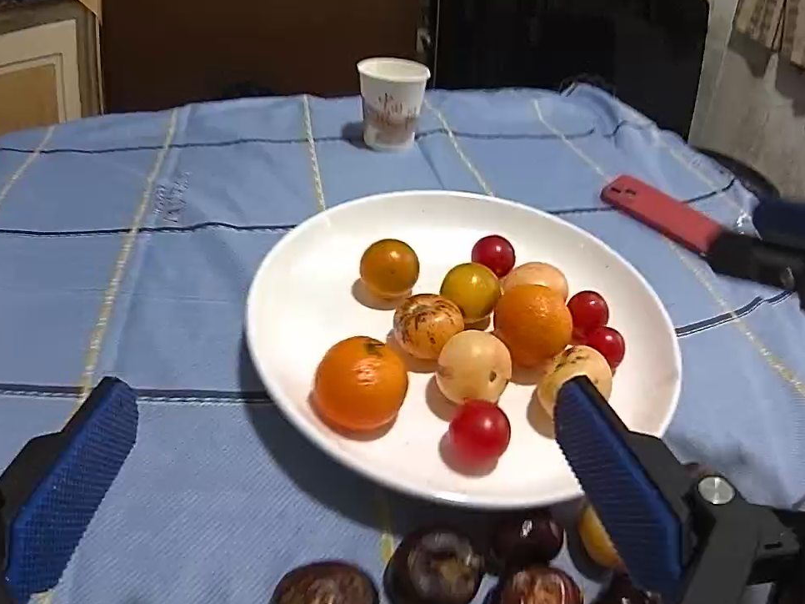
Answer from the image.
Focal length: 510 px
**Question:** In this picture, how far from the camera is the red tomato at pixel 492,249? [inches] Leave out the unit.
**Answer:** 13.0

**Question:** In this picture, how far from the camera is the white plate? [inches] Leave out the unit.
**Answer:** 12.0

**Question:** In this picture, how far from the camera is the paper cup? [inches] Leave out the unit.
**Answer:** 18.7

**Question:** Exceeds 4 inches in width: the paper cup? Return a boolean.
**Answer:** False

